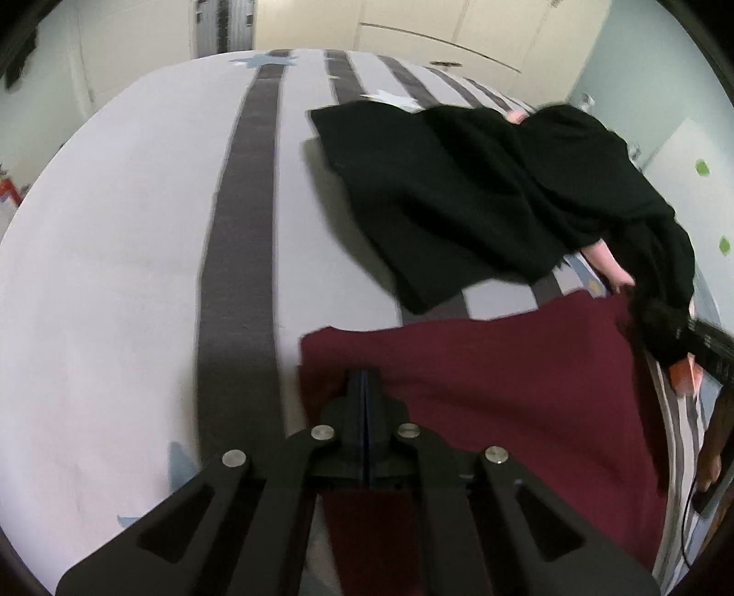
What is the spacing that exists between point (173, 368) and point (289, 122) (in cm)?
19.4

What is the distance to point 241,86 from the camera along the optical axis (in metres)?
0.220

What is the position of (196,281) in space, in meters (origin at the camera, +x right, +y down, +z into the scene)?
(-0.073, -0.009, 0.111)

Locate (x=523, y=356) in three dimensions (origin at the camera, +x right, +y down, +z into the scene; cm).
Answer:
(8.0, 2.7, 12.1)

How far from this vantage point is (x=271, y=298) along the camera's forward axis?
114mm

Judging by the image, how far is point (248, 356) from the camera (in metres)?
0.101

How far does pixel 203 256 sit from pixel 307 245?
50mm

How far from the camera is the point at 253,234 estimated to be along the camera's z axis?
0.128 m

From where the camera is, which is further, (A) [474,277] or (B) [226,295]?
(A) [474,277]

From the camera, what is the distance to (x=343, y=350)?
0.358 feet

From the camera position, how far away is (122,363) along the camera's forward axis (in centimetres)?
8.6

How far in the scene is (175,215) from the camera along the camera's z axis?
12.6cm

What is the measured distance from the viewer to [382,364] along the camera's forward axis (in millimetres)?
111

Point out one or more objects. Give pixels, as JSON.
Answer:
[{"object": "striped bedspread", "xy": [114, 274]}, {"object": "black garment", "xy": [458, 193]}, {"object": "maroon garment", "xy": [504, 390]}]

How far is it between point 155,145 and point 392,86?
271mm

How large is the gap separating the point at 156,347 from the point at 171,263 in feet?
0.138

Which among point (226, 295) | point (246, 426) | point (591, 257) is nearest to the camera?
point (246, 426)

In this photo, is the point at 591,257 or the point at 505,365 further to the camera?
the point at 591,257
